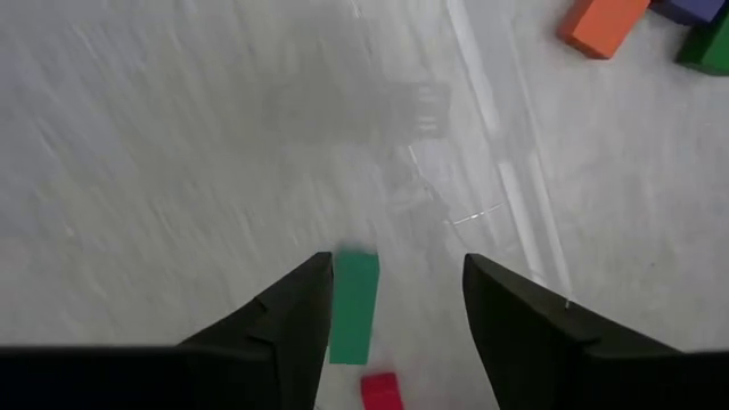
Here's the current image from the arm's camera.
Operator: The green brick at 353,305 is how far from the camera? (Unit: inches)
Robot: About 8.4 in
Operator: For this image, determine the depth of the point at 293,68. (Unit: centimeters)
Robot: About 17.9 cm
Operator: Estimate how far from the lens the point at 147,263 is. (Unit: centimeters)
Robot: About 21.5 cm
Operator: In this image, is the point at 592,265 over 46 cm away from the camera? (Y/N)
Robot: N
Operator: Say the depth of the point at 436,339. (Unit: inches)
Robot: About 9.6 in
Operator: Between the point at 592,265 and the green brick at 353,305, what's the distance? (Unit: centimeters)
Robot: About 15.1 cm
